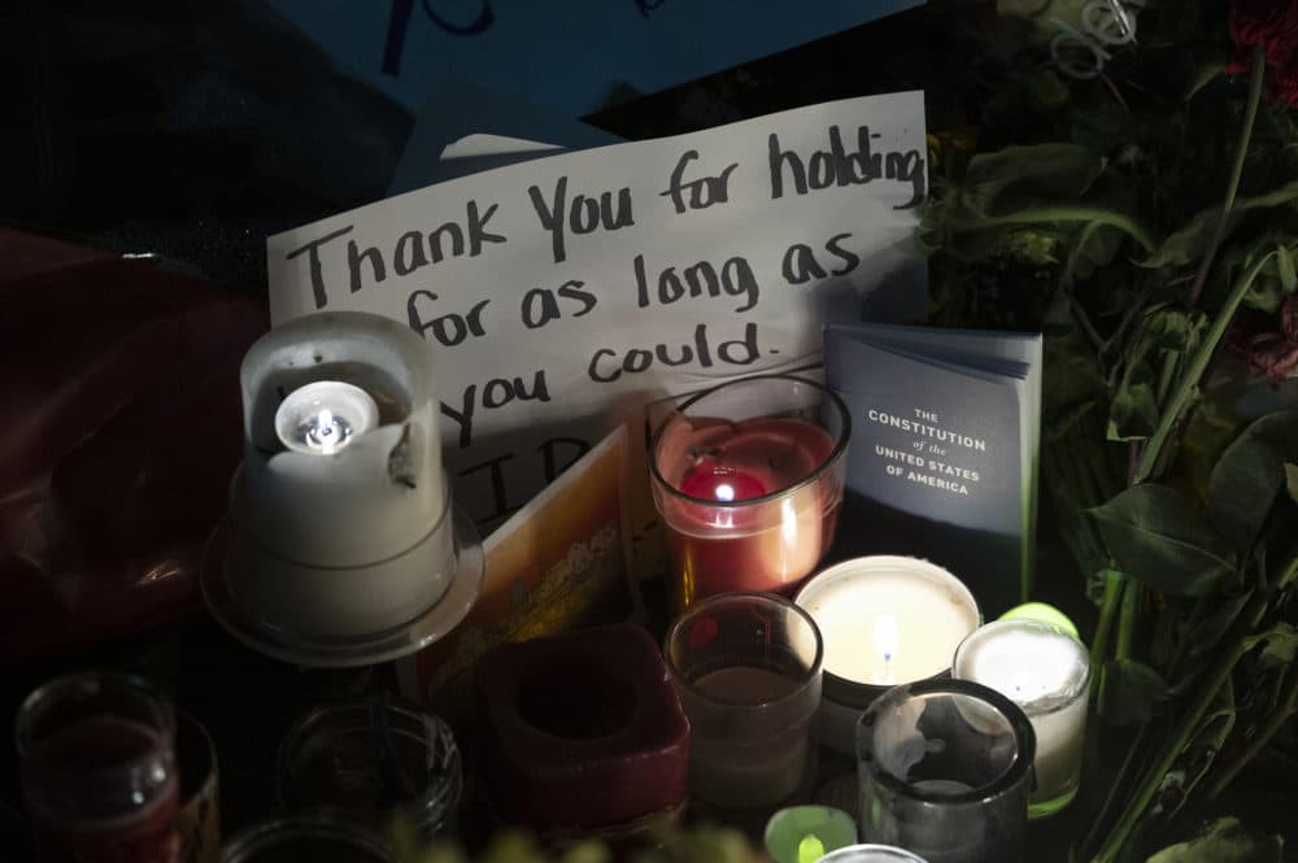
Q1. Where along the depth axis is the green plastic object at (1042, 617), counting from the camera (centimetres)? Reply in plain English.
A1. Seen from the camera, the green plastic object at (1042, 617) lies at a depth of 93.7 cm.

Q2. How far does the camera sit from the votive candle at (1039, 693) (centimetres)? Reply in plain English.
A2. The distance between the lens and the votive candle at (1039, 693) is 91.8 cm.

Q3. The blue pocket constitution booklet further away than the white plastic candle holder at (340, 498)? Reply YES or NO.
A3. YES

Q4. depth check: the surface at (371, 557) vs the glass votive jar at (750, 484), which is farther
Reply in plain English.
A4. Of the pair the surface at (371, 557) and the glass votive jar at (750, 484), the one farther out is the glass votive jar at (750, 484).

Q5. In three-dimensional space, how far apart are the votive candle at (1039, 693) and the blue pocket constitution booklet at (941, 450) (centimetres)? Reply in plain English.
A5. The Euclidean distance from the votive candle at (1039, 693) to the blue pocket constitution booklet at (941, 450) measures 11.3 cm.

Q6. Tell me how far into the scene the surface at (750, 122) sits, measured from the camera. (Unit: centimetres) Reply in plain English.
A6. The surface at (750, 122) is at a depth of 94.4 cm.

Q7. What's the depth to the surface at (1033, 258) (centimetres)? Reply in plain English.
A7. The surface at (1033, 258) is at a depth of 95.3 cm.

Q8. Find the distance between the surface at (954, 566) and the camera. (Unit: centimetres) Reply in plain English.
A8. The surface at (954, 566) is at a depth of 100.4 cm.

